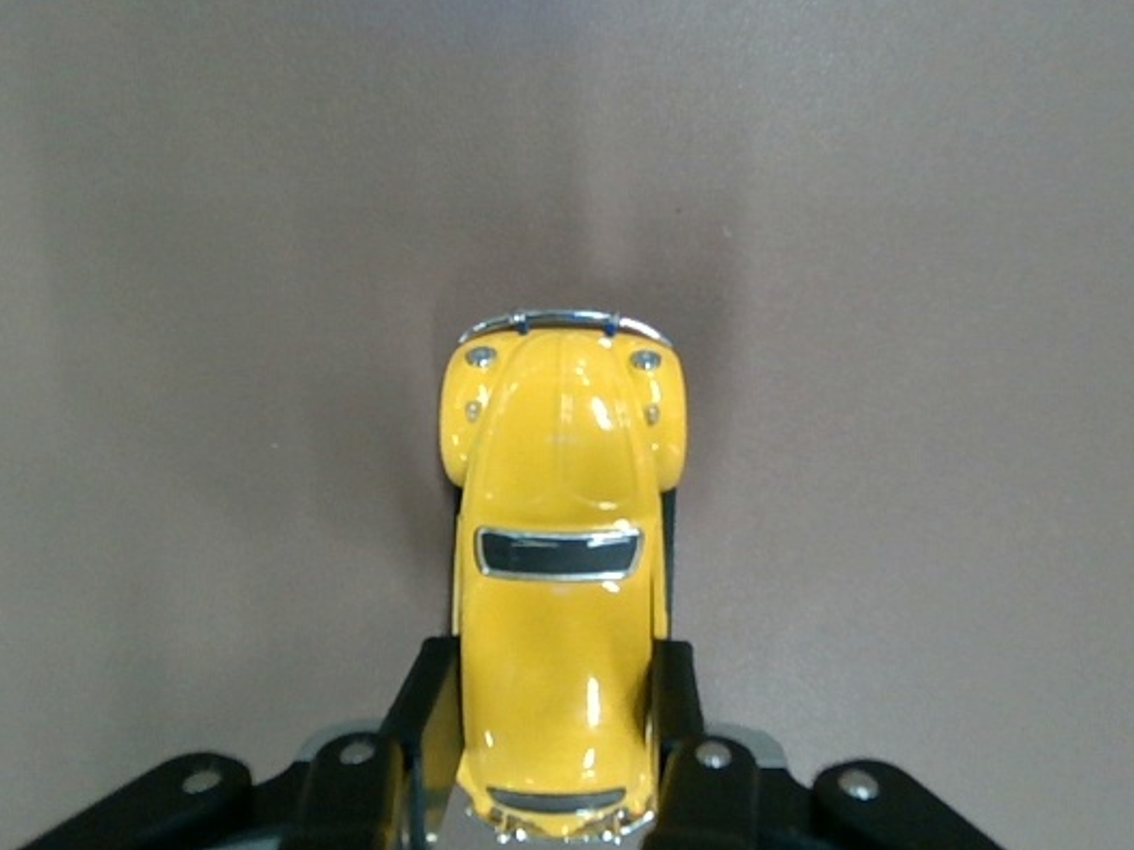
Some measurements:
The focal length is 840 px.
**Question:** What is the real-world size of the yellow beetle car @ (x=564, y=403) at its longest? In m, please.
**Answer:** A ruler laid along the yellow beetle car @ (x=564, y=403) would read about 0.099 m.

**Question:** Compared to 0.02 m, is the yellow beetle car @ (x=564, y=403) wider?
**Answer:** Yes

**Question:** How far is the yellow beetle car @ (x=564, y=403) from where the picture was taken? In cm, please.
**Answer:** The yellow beetle car @ (x=564, y=403) has a depth from the camera of 15.0 cm.

